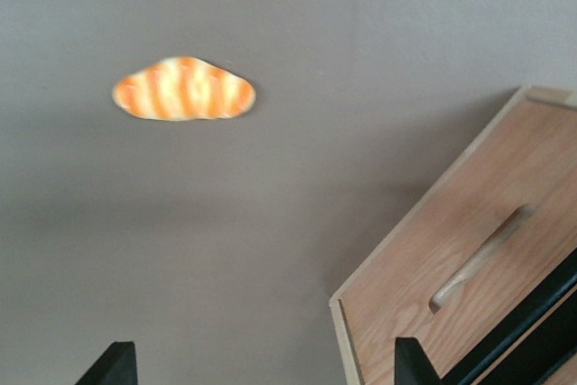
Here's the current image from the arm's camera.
The fingertips lie closer to one of the handle located at (563, 304) and the slot cut-out located at (484, 258): the handle.
